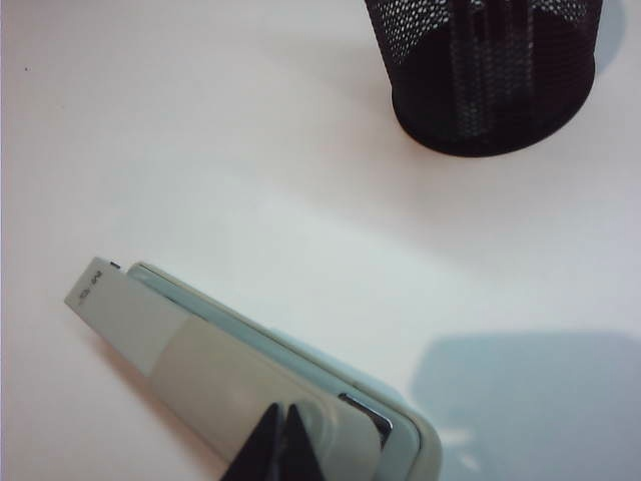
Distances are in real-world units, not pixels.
Prompt: Compute the norm of the vector from the spot at (90, 338) to the spot at (504, 30).
Response: 21.1 centimeters.

Prompt: Find which of the spot at (587, 53) and the spot at (325, 452) lies farther from the camera.
Response: The spot at (587, 53).

Prompt: Give me the depth of the spot at (90, 338).
Response: 21.3 centimeters.

Prompt: the depth at the spot at (504, 30)?
Response: 14.0 centimeters.

Prompt: How far is the spot at (66, 284) to the spot at (375, 90)?
Response: 18.3 centimeters.

Prompt: Tell me the distance from the viewpoint to the spot at (66, 284).
Response: 23.5 centimeters.

Prompt: depth check: the spot at (375, 90) beyond the spot at (461, 102)? Write 1 for yes and 0 for no.
Response: 1

